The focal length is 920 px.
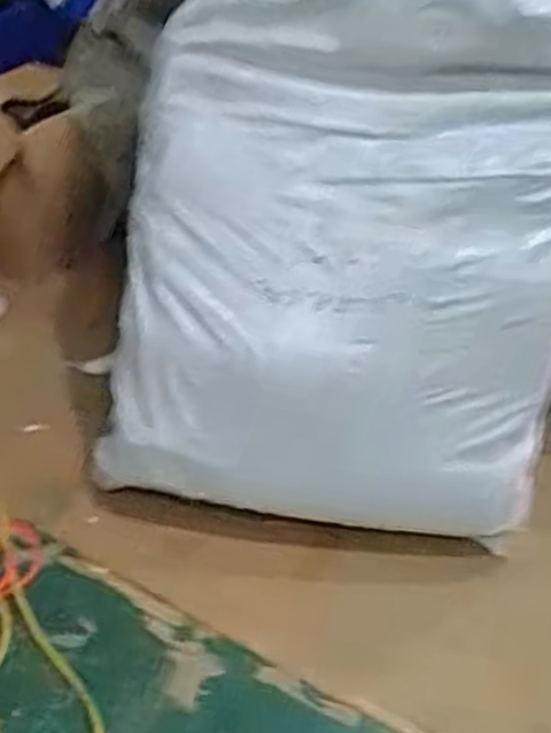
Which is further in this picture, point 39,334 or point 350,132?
point 39,334

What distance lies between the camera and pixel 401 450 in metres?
1.467

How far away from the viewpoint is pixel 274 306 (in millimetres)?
1406

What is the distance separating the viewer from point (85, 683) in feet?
4.028

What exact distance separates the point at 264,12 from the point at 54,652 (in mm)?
998

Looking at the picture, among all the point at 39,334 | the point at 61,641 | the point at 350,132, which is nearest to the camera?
the point at 61,641

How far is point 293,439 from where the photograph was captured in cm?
147.0

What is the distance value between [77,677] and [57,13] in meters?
1.492

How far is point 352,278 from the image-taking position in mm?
1407

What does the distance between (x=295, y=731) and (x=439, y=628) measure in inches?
12.04

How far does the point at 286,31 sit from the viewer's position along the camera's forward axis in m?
1.400

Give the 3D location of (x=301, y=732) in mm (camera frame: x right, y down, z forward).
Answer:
(35, 496, 1231)

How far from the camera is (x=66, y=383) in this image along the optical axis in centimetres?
173.7

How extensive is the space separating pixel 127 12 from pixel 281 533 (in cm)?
121.3

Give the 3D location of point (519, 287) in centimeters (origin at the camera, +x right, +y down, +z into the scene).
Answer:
(36.0, -11.6, 143.6)

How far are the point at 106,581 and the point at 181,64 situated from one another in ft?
2.561

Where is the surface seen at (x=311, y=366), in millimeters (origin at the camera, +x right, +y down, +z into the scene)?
(53, 2, 1441)

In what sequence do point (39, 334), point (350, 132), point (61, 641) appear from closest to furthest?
point (61, 641)
point (350, 132)
point (39, 334)

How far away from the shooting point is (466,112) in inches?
56.59

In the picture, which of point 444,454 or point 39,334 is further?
point 39,334

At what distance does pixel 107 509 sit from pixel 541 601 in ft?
2.295

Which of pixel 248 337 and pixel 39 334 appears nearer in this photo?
pixel 248 337

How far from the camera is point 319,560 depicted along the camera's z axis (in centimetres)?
145.9
